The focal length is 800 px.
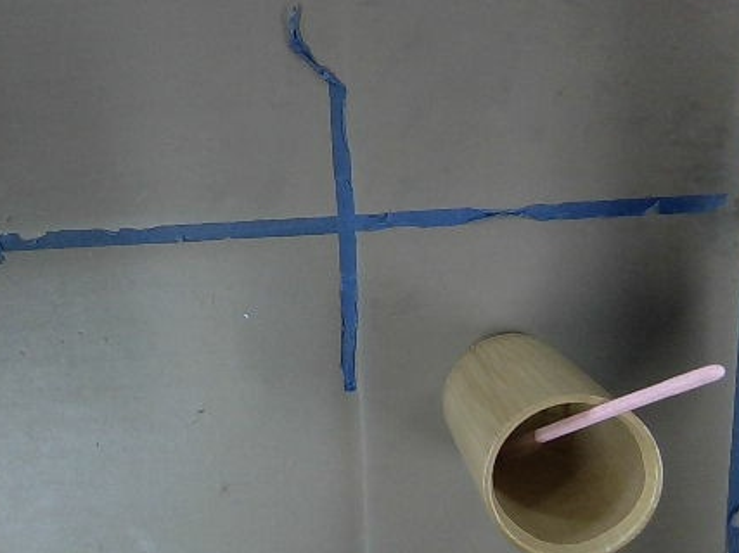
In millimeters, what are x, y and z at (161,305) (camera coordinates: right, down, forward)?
(-123, 17, 467)

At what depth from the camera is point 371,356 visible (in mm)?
480

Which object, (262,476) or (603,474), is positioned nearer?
(603,474)

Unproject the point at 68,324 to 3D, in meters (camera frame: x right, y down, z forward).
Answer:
(-0.179, 0.028, 0.465)

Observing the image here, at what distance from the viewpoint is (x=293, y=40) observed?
44.9cm

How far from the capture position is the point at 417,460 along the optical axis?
0.492m

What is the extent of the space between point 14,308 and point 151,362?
0.086 metres

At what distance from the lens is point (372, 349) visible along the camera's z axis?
480 mm

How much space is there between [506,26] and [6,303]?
0.327m

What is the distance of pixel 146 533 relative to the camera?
48.9 cm

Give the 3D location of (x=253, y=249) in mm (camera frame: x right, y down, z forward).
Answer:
(-68, -16, 466)

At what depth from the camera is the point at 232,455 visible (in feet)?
1.589

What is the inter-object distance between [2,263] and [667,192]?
15.27 inches

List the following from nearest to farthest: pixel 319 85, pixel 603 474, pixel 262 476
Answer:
pixel 603 474 < pixel 319 85 < pixel 262 476

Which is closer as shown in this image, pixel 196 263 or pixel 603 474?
pixel 603 474

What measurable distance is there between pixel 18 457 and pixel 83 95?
22.2cm

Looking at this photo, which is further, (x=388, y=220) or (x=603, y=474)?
(x=388, y=220)

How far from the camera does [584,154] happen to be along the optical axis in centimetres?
46.9

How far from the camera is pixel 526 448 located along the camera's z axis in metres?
0.461

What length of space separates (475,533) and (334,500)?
3.61 inches

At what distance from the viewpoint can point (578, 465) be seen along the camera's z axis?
0.443 metres

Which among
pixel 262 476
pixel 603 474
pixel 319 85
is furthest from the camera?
pixel 262 476
